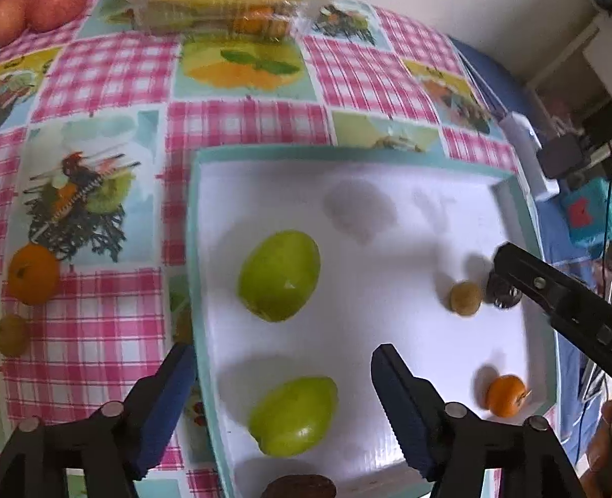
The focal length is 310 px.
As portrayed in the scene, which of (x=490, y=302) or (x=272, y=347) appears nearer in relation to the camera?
(x=272, y=347)

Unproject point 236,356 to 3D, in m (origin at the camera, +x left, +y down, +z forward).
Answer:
(0.039, 0.061, 0.165)

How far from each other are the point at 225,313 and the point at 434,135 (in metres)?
0.241

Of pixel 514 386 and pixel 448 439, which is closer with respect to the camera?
pixel 448 439

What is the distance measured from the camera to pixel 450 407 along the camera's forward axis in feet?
0.245

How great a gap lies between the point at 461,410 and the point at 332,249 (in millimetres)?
140

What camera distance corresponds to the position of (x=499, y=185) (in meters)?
0.271

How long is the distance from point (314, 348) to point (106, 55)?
0.300m

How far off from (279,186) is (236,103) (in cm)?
7.6

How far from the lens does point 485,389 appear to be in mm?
209

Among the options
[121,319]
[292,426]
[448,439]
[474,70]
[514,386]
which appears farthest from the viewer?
[474,70]

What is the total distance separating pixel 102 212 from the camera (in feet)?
0.551

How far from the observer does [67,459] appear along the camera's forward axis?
0.157 ft

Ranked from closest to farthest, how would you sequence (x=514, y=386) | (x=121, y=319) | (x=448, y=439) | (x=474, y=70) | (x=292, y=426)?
1. (x=448, y=439)
2. (x=292, y=426)
3. (x=121, y=319)
4. (x=514, y=386)
5. (x=474, y=70)

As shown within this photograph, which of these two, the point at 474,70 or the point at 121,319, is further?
the point at 474,70

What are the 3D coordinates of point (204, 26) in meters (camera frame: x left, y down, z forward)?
(0.088, -0.207, 0.223)

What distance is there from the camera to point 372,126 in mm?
242

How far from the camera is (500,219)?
0.268 m

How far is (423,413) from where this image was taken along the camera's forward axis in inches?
2.90

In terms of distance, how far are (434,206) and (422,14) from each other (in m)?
0.360

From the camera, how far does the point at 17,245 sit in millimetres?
142

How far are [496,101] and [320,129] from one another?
31.7cm

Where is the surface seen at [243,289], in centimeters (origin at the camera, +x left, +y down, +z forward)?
(3.1, 2.0, 15.1)
